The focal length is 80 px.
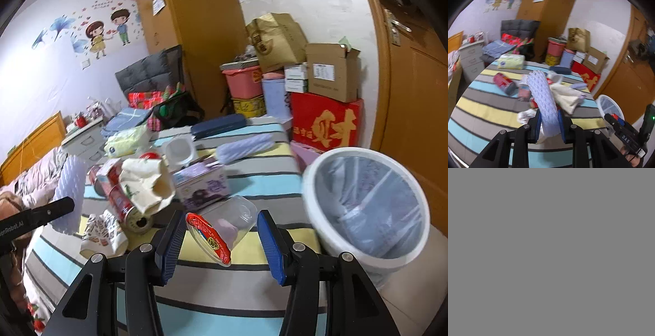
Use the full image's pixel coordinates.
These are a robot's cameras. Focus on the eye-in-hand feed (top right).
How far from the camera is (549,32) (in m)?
0.878

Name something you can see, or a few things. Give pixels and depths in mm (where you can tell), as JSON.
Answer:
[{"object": "cream paper bag", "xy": [567, 98], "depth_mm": 212}, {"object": "white foam net sleeve", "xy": [543, 98]}, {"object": "striped bed", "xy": [487, 111], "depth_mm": 168}, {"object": "red can", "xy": [505, 84], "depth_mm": 212}]

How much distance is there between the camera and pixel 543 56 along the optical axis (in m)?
1.112

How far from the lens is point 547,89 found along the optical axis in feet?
0.394

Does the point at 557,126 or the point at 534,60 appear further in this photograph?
the point at 534,60

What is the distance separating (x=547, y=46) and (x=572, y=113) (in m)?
1.044

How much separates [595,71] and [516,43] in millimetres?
928

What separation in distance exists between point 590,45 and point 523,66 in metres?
0.964

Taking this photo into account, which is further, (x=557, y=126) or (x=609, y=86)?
(x=609, y=86)

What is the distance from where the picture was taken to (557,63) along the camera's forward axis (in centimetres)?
112.6

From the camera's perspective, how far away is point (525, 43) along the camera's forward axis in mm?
621

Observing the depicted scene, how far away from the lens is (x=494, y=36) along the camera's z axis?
80.7 centimetres

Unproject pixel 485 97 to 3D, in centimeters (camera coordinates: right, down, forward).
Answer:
(-21.2, 2.3, 19.5)

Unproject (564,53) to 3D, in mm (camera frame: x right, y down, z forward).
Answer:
(191, -504, 984)

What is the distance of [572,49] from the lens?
35.40 inches

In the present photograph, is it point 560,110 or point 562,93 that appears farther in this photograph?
point 562,93

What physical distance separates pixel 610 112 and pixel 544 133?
20.04 inches

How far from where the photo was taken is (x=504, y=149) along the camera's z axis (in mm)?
45
